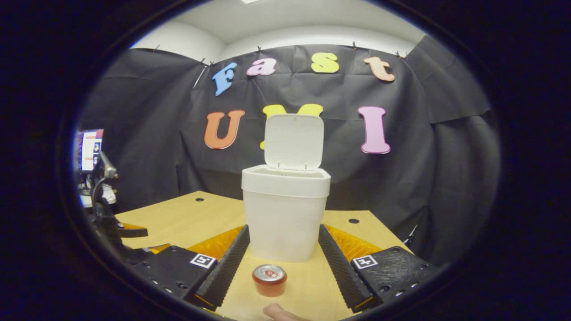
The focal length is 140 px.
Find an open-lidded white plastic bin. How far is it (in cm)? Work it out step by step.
Position in the image: (286, 183)
Opposite edges: (242, 188), (329, 188)
Size in pixels = 329 - 242 = 87 px
Physical size ≈ 18.8 cm
Distance = focal length × physical size / size in pixels = 140 × 18.8 / 87 = 30.3 cm
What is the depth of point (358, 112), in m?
0.67
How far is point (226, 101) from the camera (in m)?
0.87
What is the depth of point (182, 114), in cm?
84.0
